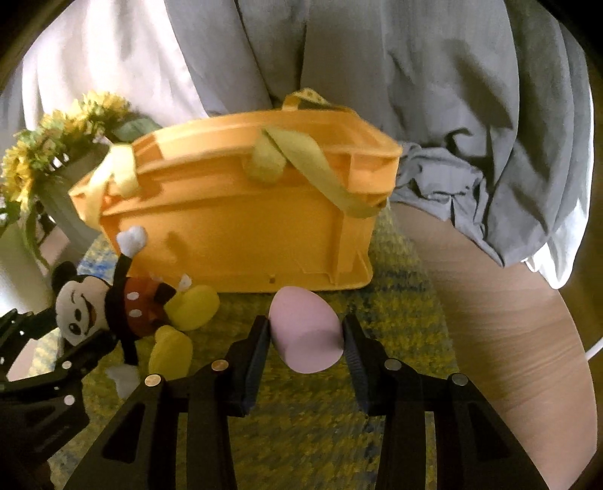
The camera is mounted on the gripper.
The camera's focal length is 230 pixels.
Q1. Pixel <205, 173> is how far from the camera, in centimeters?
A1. Approximately 13.7 cm.

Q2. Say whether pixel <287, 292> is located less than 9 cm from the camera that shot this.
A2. No.

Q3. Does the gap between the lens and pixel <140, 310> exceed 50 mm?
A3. Yes.

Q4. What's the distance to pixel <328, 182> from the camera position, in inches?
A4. Approximately 5.1 in.

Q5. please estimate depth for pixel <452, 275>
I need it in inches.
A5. Approximately 9.9 in.

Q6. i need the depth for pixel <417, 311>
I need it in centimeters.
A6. Approximately 20.7 cm.

